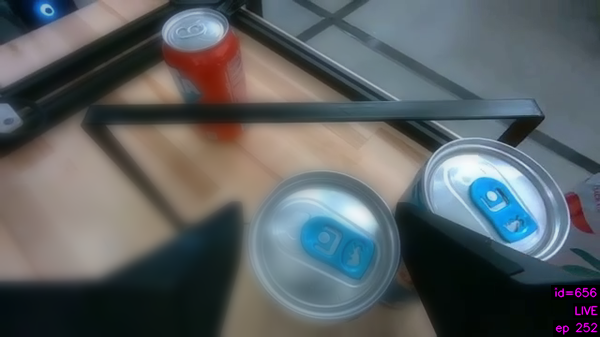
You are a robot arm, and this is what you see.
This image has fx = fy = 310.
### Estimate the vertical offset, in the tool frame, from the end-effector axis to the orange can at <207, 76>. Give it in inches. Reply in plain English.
Nudge it 1.5 in up.

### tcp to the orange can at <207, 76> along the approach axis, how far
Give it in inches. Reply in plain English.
6.7 in in the pointing direction.

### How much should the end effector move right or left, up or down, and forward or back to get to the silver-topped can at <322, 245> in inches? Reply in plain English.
0.1 in to the left, 0.1 in down and 0.5 in back in the gripper frame.

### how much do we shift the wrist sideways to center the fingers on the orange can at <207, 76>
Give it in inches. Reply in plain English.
Maybe 3.4 in to the left.

